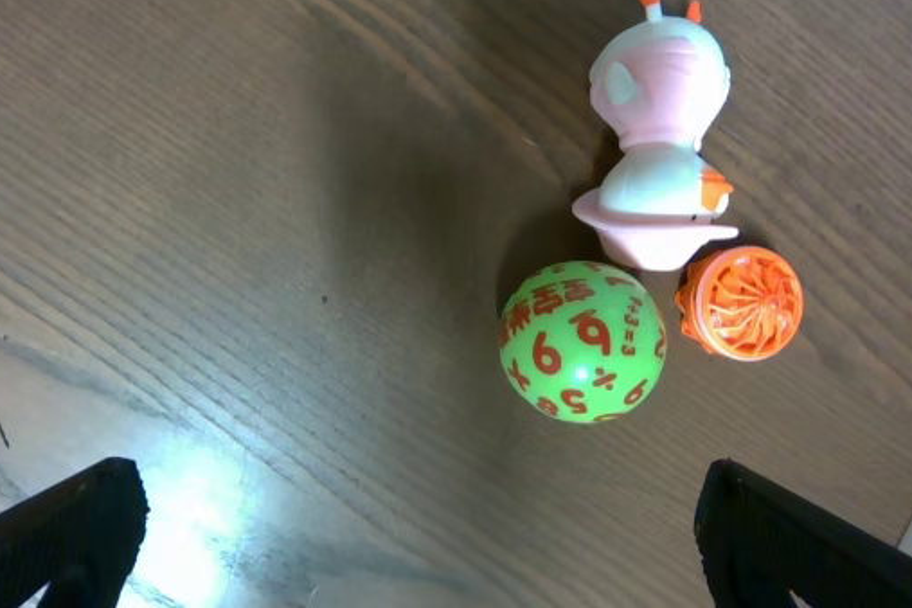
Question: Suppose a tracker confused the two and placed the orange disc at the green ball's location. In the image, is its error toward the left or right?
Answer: Left.

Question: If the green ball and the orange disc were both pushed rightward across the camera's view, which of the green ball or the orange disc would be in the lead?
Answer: The orange disc.

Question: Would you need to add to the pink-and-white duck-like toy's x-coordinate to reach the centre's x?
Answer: No.

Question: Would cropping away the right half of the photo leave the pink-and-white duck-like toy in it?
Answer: No.

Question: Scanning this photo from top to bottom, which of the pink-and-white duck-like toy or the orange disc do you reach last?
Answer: The orange disc.

